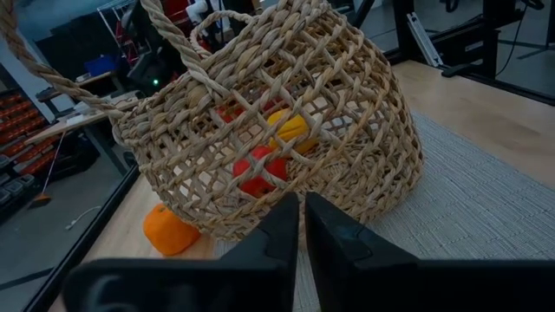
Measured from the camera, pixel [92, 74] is 352 cm away.
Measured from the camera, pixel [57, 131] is 225 cm away.
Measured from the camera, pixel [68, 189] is 327 cm away.
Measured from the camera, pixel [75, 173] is 368 cm away.
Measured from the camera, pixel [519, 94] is 43 cm away.
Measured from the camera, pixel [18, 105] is 350 cm away.
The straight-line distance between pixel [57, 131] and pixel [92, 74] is 163 cm.
